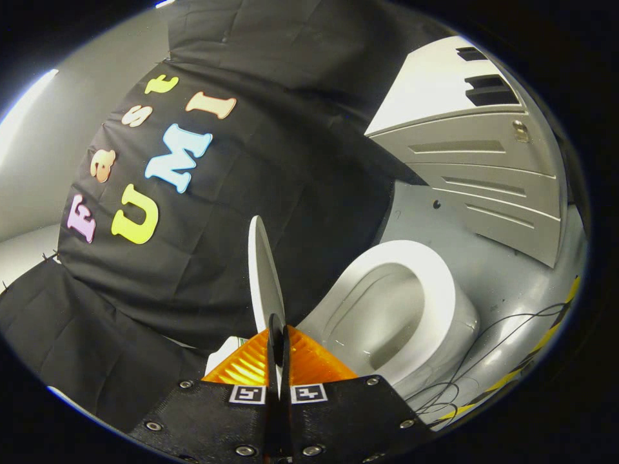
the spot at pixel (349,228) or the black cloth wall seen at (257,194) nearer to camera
The black cloth wall seen at (257,194).
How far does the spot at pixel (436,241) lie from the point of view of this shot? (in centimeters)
About 89 cm.
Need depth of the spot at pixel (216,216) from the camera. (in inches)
About 38 in.
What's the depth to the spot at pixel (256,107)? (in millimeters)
About 994 mm.
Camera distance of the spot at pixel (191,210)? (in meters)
About 0.93 m.
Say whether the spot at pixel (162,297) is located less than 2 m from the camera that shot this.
Yes.
